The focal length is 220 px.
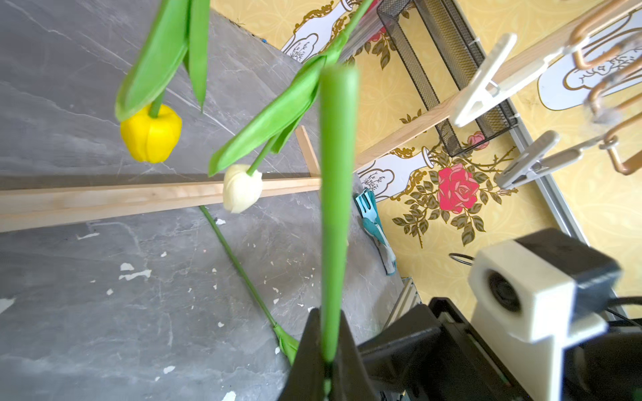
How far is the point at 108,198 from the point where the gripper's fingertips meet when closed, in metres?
0.199

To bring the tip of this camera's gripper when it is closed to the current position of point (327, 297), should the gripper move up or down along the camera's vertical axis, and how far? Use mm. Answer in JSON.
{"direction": "up", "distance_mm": 24}

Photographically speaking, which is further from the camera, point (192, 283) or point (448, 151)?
point (448, 151)

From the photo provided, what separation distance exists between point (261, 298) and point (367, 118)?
62.9cm

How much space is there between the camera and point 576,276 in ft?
0.295

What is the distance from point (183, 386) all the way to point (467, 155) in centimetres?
72.3

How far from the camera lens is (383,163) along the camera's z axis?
0.741 m

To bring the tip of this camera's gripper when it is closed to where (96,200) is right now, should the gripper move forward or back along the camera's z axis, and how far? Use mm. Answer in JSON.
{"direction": "forward", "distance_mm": 80}

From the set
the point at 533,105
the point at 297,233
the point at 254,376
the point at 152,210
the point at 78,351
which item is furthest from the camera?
the point at 533,105

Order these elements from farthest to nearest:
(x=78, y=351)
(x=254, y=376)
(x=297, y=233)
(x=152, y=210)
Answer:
1. (x=297, y=233)
2. (x=254, y=376)
3. (x=152, y=210)
4. (x=78, y=351)

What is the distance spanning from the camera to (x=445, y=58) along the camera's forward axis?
1.946 feet

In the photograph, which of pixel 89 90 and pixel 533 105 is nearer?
pixel 89 90

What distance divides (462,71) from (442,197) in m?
0.315

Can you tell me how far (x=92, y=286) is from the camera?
18.5cm

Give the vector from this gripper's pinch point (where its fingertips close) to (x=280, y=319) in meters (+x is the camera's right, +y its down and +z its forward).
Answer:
(-0.058, 0.111, 0.213)

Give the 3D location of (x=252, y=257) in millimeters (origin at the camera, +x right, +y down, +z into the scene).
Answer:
(-98, 82, 311)

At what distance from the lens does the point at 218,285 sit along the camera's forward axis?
0.862 feet

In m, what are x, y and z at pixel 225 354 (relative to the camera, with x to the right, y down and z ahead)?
(-0.105, 0.161, 0.241)

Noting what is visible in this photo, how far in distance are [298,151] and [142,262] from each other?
0.342 m

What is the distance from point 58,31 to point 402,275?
84.8cm

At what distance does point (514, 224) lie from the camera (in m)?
0.581

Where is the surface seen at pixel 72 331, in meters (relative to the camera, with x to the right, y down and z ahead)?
(-0.189, 0.097, 0.169)

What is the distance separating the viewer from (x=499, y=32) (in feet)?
1.835

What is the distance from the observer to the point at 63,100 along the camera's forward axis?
0.216m

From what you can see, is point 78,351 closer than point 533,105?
Yes

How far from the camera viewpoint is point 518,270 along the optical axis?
9.8 centimetres

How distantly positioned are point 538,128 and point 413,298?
1.702ft
